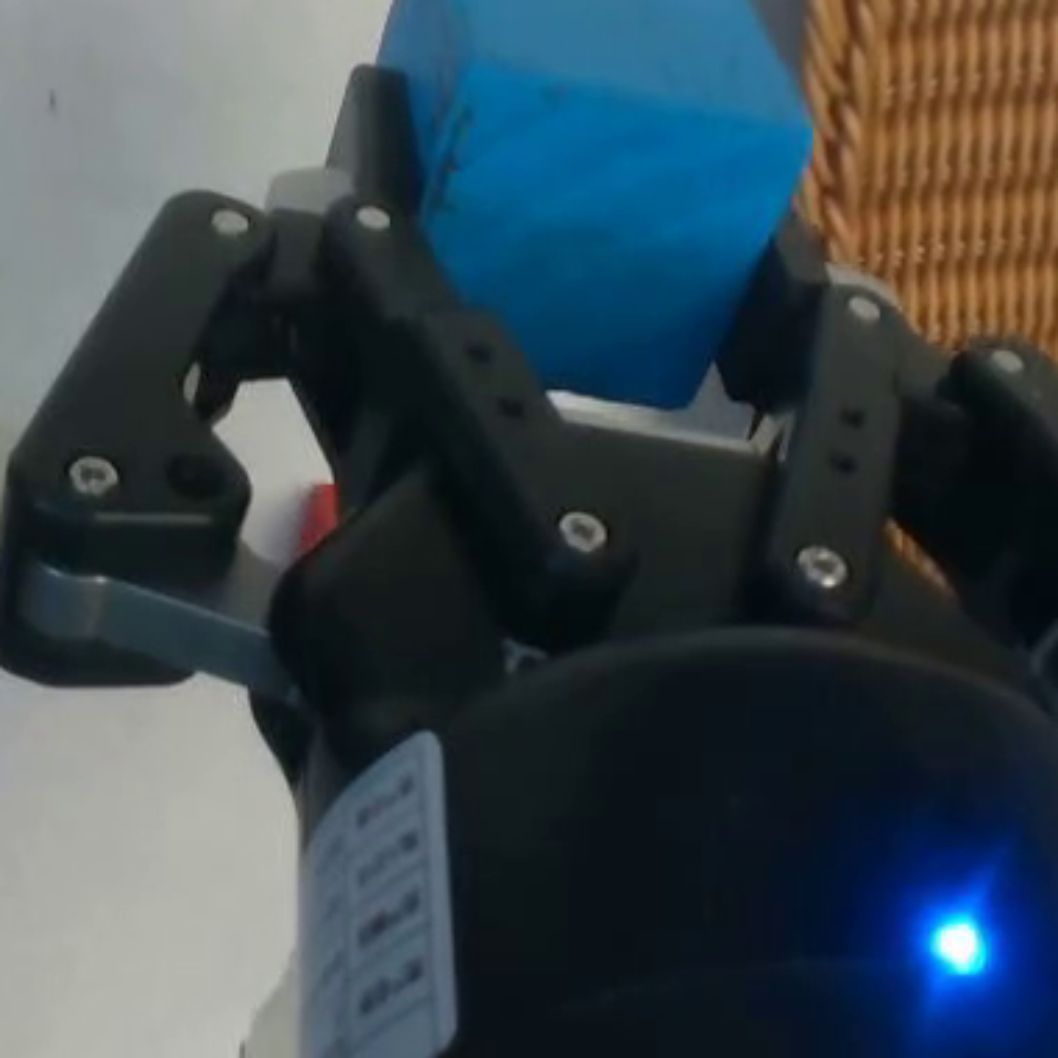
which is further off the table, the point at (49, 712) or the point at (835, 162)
The one that's higher is the point at (835, 162).
